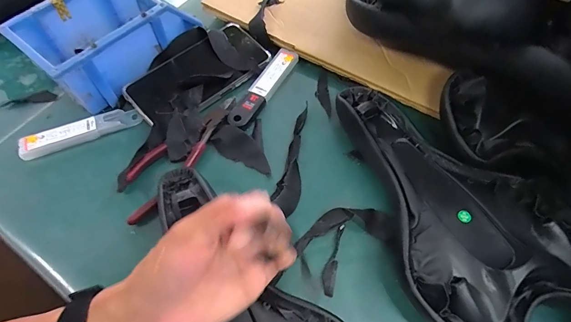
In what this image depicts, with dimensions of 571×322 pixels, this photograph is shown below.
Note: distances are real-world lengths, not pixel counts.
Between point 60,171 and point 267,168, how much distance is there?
0.726 ft

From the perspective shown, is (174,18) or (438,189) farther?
(174,18)

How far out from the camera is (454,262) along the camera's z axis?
260 mm

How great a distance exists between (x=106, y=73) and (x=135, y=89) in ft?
0.111

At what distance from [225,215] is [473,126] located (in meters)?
0.240

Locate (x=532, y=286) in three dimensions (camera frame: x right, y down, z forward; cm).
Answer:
(18.5, 9.4, 25.4)

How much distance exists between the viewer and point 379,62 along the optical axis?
414 millimetres

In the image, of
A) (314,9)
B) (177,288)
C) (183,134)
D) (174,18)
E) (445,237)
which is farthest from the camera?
(314,9)

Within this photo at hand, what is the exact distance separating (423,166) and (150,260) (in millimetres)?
239

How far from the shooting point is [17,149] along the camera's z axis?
37.1 centimetres

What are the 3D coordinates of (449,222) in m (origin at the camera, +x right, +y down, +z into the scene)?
(0.135, 0.051, 0.280)

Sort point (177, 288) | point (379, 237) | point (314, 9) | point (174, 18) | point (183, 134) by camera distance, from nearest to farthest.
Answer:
1. point (177, 288)
2. point (379, 237)
3. point (183, 134)
4. point (174, 18)
5. point (314, 9)

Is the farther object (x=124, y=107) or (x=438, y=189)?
(x=124, y=107)

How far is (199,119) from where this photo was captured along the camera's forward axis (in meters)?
0.372

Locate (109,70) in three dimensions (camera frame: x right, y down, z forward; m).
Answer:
(-0.197, -0.100, 0.378)

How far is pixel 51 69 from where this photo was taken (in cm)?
33.5

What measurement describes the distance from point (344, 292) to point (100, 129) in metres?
0.311

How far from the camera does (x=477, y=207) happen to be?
0.291 metres

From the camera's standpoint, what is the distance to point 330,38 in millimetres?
435

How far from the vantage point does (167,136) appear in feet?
1.187

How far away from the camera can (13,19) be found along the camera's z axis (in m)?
0.374

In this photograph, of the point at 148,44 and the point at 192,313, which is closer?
the point at 192,313

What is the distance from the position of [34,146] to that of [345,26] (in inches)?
15.40
